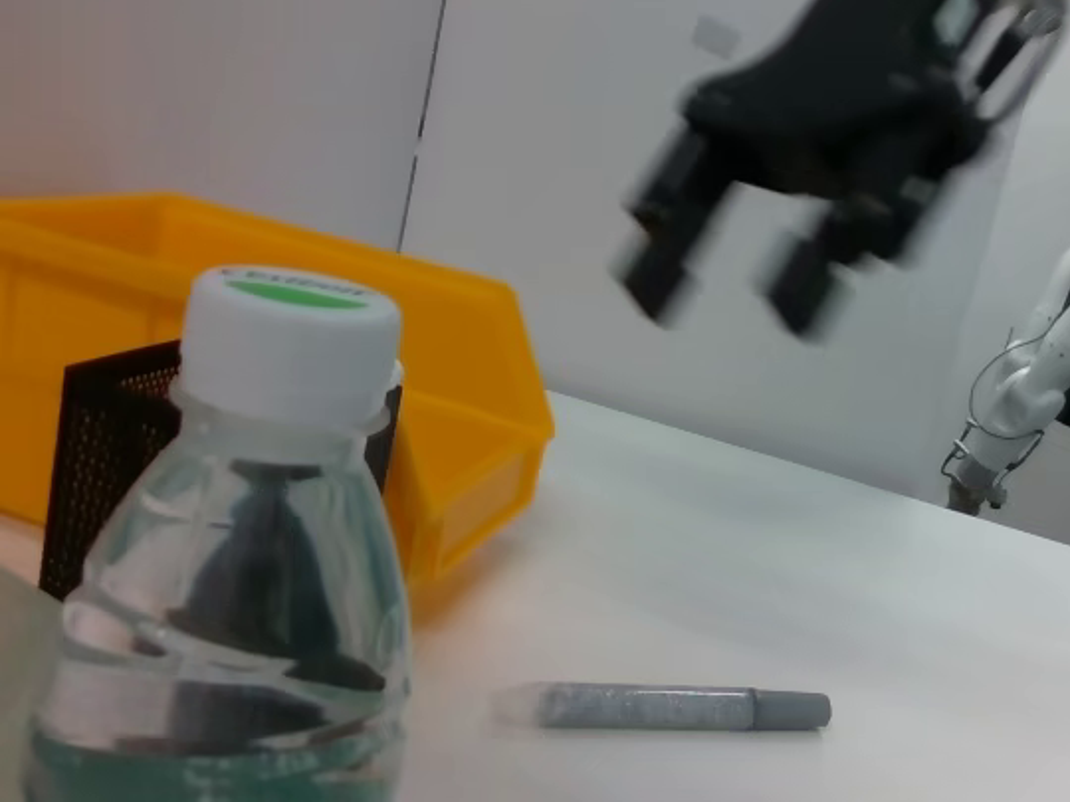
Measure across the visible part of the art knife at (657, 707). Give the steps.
Physical size: about 12.7 cm
Opposite edges: (494, 705), (831, 710)
Size in pixels = sqrt((831 - 494)^2 + (710 - 705)^2) = 337 px
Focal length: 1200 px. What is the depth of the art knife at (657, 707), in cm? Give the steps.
Depth = focal length * physical size / size in pixels = 1200 * 12.7 / 337 = 45.2 cm
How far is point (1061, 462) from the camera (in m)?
2.249
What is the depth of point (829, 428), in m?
0.817
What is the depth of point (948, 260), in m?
0.783
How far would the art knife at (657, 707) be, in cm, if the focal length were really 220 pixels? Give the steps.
Depth = focal length * physical size / size in pixels = 220 * 12.7 / 337 = 8.3 cm
